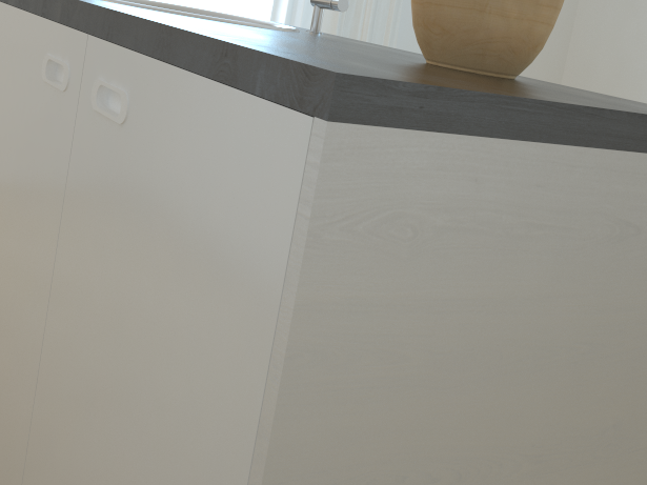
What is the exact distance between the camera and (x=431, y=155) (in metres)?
0.81

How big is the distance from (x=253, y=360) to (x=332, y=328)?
0.08m

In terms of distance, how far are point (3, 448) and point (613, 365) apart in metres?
0.92

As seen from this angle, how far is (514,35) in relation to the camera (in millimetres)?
1138

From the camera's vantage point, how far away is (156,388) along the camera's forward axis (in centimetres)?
100

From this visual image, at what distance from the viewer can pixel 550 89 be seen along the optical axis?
110cm

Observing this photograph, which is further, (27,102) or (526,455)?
(27,102)

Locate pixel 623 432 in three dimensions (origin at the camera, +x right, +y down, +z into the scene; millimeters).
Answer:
(331, 208, 1076)

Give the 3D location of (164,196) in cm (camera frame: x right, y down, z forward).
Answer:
(-17, -5, 100)

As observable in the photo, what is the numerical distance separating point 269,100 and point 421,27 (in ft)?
1.40

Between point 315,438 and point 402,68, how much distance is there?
0.38 metres

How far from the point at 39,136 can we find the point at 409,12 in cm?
383

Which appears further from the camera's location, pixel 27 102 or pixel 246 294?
pixel 27 102

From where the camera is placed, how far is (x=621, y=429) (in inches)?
42.2

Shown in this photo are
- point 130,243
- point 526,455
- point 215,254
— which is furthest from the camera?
point 130,243

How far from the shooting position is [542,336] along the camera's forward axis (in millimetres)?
956

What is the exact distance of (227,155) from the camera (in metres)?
0.88

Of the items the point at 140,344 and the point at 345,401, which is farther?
the point at 140,344

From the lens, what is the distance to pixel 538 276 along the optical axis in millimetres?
927

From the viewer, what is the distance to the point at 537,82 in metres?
1.24

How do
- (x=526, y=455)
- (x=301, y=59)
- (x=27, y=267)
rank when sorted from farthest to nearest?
(x=27, y=267), (x=526, y=455), (x=301, y=59)

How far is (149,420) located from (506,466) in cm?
37

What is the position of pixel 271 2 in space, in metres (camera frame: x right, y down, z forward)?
(-0.26, -1.21, 4.59)
